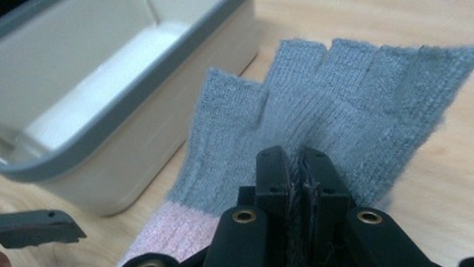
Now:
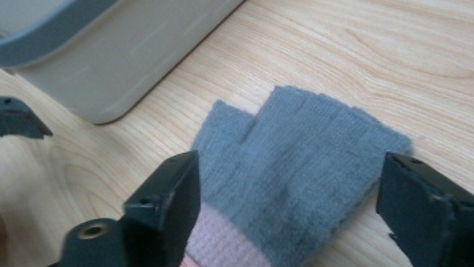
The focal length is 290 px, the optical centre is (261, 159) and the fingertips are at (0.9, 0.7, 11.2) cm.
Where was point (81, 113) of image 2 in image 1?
[92, 209]
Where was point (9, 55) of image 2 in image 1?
[40, 172]
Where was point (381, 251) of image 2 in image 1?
out of view
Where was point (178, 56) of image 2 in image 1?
[181, 140]
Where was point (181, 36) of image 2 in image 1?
[182, 122]
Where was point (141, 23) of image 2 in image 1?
[153, 120]
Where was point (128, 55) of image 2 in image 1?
[140, 149]
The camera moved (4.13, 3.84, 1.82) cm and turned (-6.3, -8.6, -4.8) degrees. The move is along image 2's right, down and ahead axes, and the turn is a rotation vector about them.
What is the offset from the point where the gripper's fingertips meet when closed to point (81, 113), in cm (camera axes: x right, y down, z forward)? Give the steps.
Same point in image 1: (92, 209)
Lens distortion: small
With the camera's turn undone = (92, 209) rotated by (6.3, 8.6, 4.8) degrees = (145, 163)
Shift in x = 145 - 81 = 64 px
Pixels from centre = 145 - 261 = -116 px
Depth = (focal length * move right - pixels from centre * move ahead) / shift = (290 * 4.13 - (-116) * 1.82) / 64 = (1197.7 - (-211.12)) / 64 = 1408.82 / 64 = 22.0 cm
Right of the camera = (x - centre x) * depth / focal length = (81 - 261) * 22.0 / 290 = -13.7 cm
Down from the camera = (y - centre y) * depth / focal length = (113 - 159) * 22.0 / 290 = -3.5 cm
Offset = (right, down, depth) - fingertips = (-13.7, -3.5, 22.0) - (0.9, 0.7, 11.2) = (-14.6, -4.2, 10.8) cm
Is that point where the fingertips would close? no
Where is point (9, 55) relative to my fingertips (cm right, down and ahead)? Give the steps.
Same point in image 1: (40, 172)
Lens distortion: small
With the camera's turn undone = (40, 172) rotated by (6.3, 8.6, 4.8) degrees = (102, 125)
Shift in x = 102 - 9 = 93 px
Pixels from centre = 102 - 261 = -159 px
Depth = (focal length * move right - pixels from centre * move ahead) / shift = (290 * 4.13 - (-159) * 1.82) / 93 = (1197.7 - (-289.38)) / 93 = 1487.08 / 93 = 16.0 cm
Right of the camera = (x - centre x) * depth / focal length = (9 - 261) * 16.0 / 290 = -13.9 cm
Down from the camera = (y - centre y) * depth / focal length = (55 - 159) * 16.0 / 290 = -5.7 cm
Offset = (right, down, depth) - fingertips = (-13.9, -5.7, 16.0) - (0.9, 0.7, 11.2) = (-14.8, -6.4, 4.8) cm
Is that point where the fingertips would close? no
